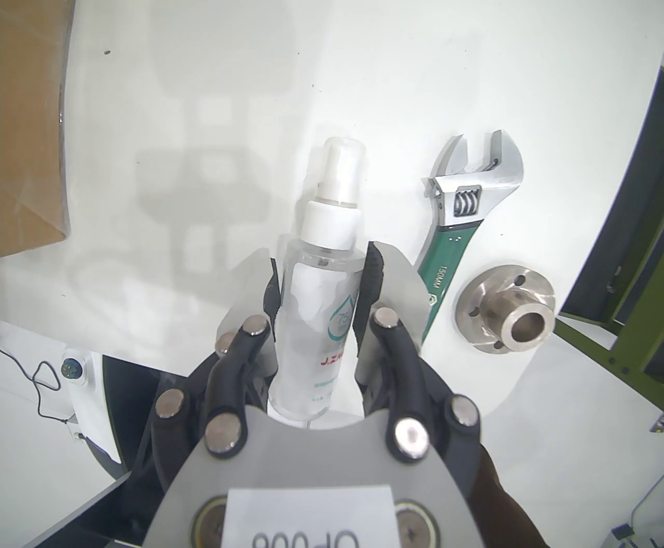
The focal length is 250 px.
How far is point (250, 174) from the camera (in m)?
0.134
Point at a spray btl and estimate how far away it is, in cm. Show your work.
Pixel: (316, 311)
Opposite edges: (283, 272), (358, 287)
Apparent span = sqrt((358 - 283)^2 + (287 - 272)^2) = 76 px
Physical span: about 3.5 cm
Distance = focal length * physical span / apparent span = 250 * 3.5 / 76 = 11.5 cm
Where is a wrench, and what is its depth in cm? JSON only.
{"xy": [457, 229], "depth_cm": 13.1}
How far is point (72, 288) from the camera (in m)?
0.156
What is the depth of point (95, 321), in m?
0.163
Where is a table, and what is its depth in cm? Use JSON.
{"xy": [208, 104], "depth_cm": 12.6}
